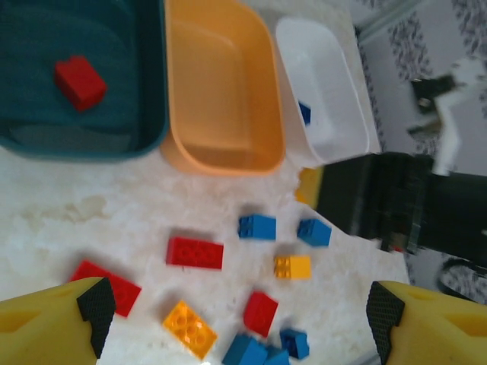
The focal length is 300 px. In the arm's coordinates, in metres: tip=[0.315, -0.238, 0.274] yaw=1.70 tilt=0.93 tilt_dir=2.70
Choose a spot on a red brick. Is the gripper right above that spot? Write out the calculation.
Red brick: at (78, 81)
Spot straight below the gripper: (89, 277)
Error right in the picture: about -0.041 m
Error up in the picture: about 0.189 m
Picture right, in the arm's axes = (cos(yaw), sin(yaw)) = (cos(1.70), sin(1.70)) = (-0.129, 0.992)
Picture up, in the arm's axes = (-sin(yaw), cos(yaw)) = (-0.992, -0.129)
Move = error right * picture right + error up * picture up = -0.041 * (-0.129, 0.992) + 0.189 * (-0.992, -0.129) = (-0.182, -0.065) m
Goal = tip + move = (0.315, -0.238) + (-0.182, -0.065) = (0.133, -0.303) m
Distance to move = sqrt((-0.182)^2 + (-0.065)^2) = 0.193 m
Lined up (within 0.02 m)? 0.193 >= 0.02, so no
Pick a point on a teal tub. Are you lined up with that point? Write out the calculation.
Teal tub: at (158, 76)
Spot straight below the gripper: (89, 277)
Error right in the picture: about 0.033 m
Error up in the picture: about 0.212 m
Picture right, in the arm's axes = (cos(yaw), sin(yaw)) = (cos(1.70), sin(1.70)) = (-0.129, 0.992)
Picture up, in the arm's axes = (-sin(yaw), cos(yaw)) = (-0.992, -0.129)
Move = error right * picture right + error up * picture up = 0.033 * (-0.129, 0.992) + 0.212 * (-0.992, -0.129) = (-0.215, 0.005) m
Goal = tip + move = (0.315, -0.238) + (-0.215, 0.005) = (0.100, -0.233) m
Distance to move = sqrt((-0.215)^2 + 0.005^2) = 0.215 m
Lined up (within 0.02 m)? 0.215 >= 0.02, so no
